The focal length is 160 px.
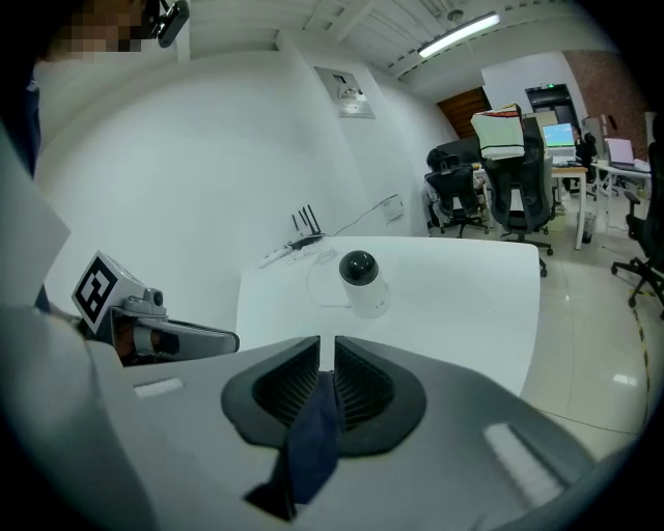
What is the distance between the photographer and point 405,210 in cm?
147.3

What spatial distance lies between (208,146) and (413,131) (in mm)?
2603

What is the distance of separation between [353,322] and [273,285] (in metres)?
0.412

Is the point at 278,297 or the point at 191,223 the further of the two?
the point at 191,223

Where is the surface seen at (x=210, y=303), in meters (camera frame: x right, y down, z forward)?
(-0.805, 0.291, 0.892)

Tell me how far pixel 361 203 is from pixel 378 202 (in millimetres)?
180

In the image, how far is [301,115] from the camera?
1.026m

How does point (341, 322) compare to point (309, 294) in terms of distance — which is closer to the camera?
point (341, 322)

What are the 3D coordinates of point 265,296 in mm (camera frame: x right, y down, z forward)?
(-229, 128, 529)

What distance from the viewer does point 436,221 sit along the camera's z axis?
211.6 centimetres

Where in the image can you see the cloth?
(312, 447)

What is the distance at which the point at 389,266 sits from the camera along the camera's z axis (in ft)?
1.289

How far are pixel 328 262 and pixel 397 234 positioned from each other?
111.7 cm

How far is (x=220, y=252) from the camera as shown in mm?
905

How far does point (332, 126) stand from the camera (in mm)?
1019

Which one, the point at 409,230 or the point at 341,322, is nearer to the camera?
the point at 341,322

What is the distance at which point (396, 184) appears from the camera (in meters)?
1.382

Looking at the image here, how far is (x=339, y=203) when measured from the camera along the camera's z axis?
1131mm
